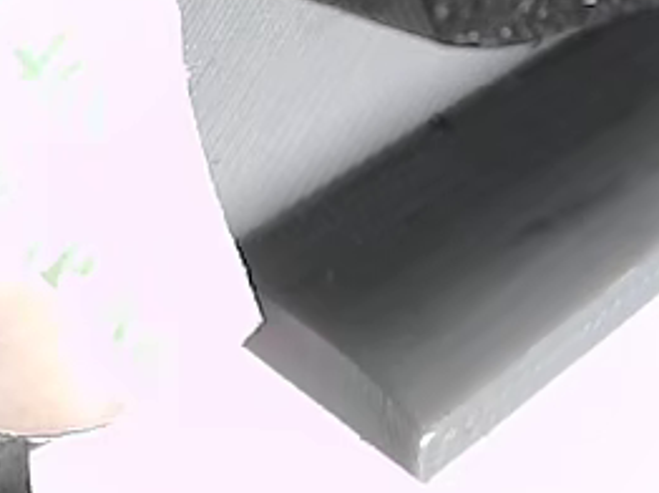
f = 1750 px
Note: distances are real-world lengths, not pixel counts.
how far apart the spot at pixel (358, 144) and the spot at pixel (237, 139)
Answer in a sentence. The estimated distance from the spot at pixel (237, 139) to the spot at pixel (358, 144) is 1.5 centimetres.
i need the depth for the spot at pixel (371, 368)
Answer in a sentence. The spot at pixel (371, 368) lies at roughly 12.3 centimetres from the camera.
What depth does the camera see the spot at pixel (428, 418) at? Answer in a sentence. Seen from the camera, the spot at pixel (428, 418) lies at a depth of 12.1 centimetres.
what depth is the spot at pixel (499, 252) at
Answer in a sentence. From the lens, the spot at pixel (499, 252) is about 13.2 centimetres away.
